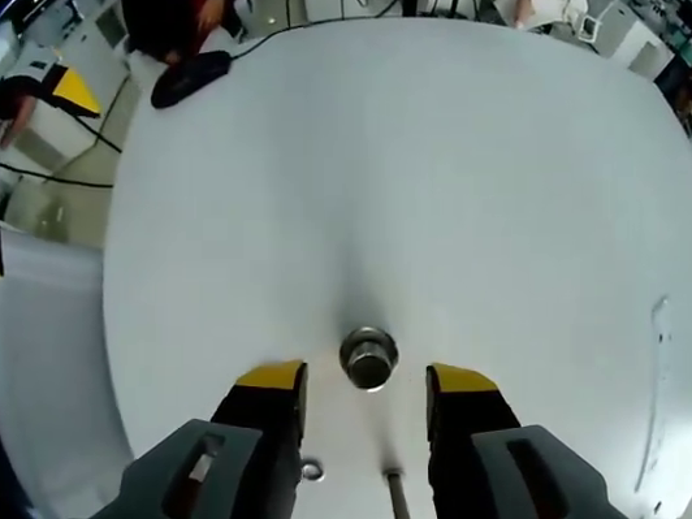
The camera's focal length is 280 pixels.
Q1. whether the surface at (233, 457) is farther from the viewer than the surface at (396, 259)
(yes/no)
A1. No

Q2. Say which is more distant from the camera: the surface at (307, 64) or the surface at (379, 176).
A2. The surface at (307, 64)

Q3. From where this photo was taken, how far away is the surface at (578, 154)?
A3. 20.0cm

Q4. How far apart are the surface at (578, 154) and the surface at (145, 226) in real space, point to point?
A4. 44.5cm

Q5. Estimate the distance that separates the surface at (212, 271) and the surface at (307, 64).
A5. 23.0cm

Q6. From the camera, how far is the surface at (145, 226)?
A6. 20.9cm

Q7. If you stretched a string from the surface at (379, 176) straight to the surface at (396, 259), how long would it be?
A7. 6.6cm

